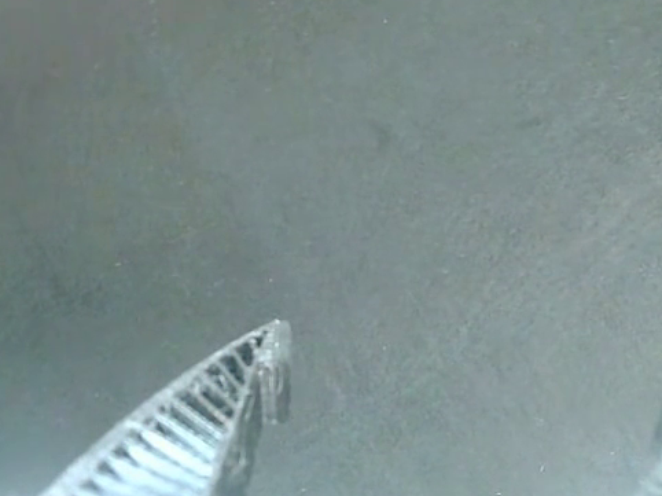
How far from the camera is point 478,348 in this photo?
0.860 ft

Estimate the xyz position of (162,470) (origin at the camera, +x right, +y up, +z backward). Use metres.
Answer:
(-0.025, -0.033, -0.091)

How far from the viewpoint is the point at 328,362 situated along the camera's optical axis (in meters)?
0.273

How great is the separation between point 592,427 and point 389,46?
18.3 cm

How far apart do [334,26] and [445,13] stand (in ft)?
0.162

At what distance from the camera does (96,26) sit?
0.302 m

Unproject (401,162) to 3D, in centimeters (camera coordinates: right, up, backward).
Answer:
(3.1, 3.7, -27.3)

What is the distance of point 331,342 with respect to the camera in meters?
0.273

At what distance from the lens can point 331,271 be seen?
0.903 ft

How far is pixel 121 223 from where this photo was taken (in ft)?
0.963

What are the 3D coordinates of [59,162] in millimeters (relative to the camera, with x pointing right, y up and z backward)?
(-131, 41, -301)

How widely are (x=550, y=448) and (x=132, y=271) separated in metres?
0.200

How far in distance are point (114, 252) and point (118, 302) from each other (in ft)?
0.079

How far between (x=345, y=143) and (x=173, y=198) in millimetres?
84

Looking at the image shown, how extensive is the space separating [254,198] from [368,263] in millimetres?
60

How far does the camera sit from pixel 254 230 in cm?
28.2

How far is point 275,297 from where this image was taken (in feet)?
0.915

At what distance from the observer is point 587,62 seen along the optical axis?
0.856ft
